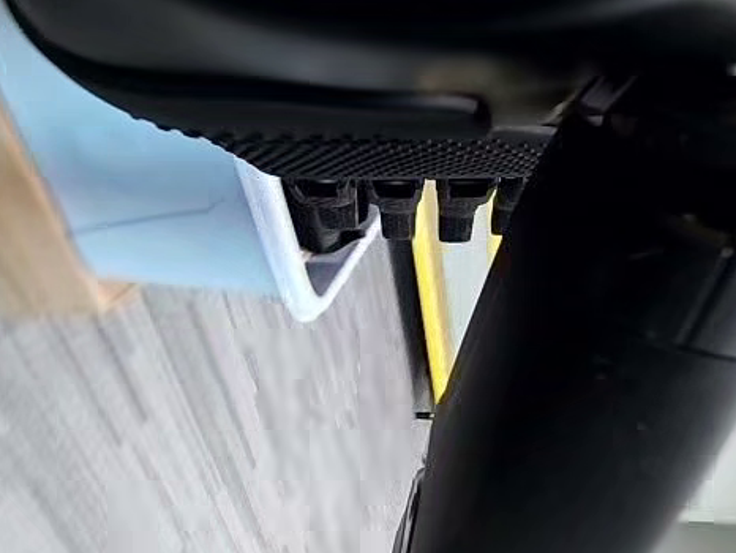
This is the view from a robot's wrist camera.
camera range to the point at (675, 419) - 5.0 centimetres
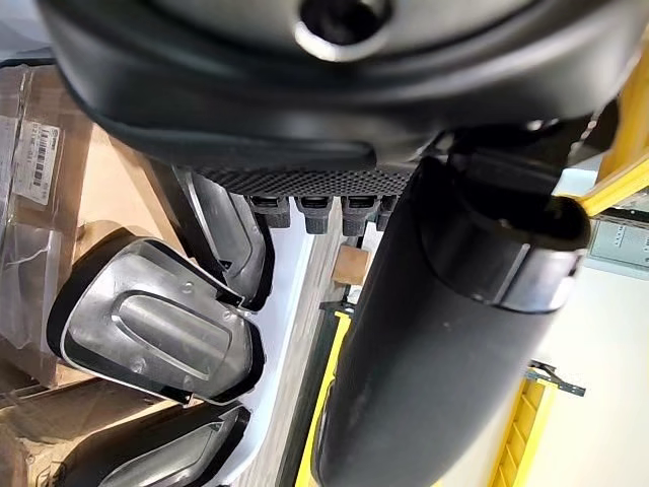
camera range to the point at (202, 380) - 38.7 centimetres
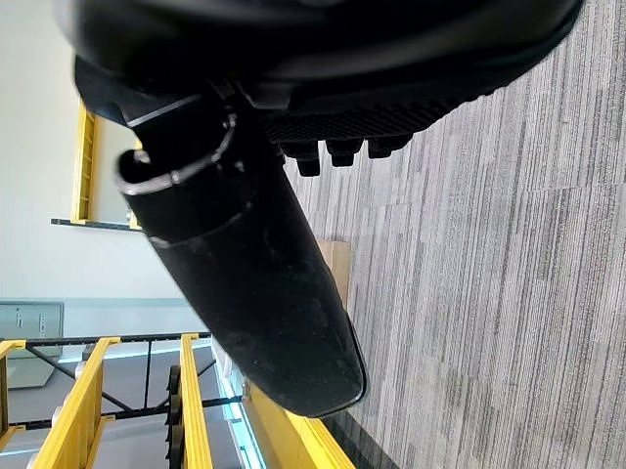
camera range to the point at (460, 146) - 83.0 centimetres
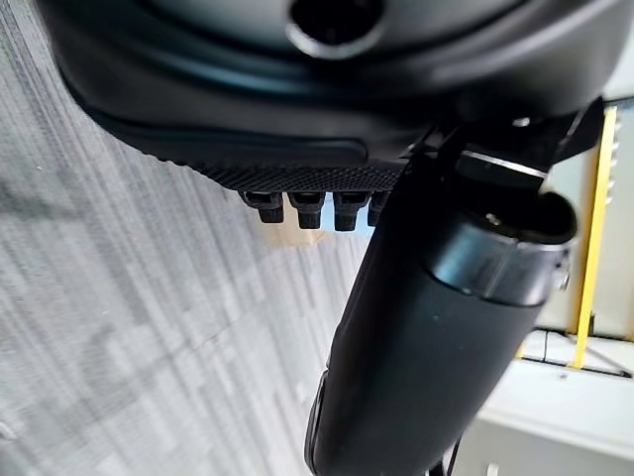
camera range to the point at (319, 428) - 8.0 centimetres
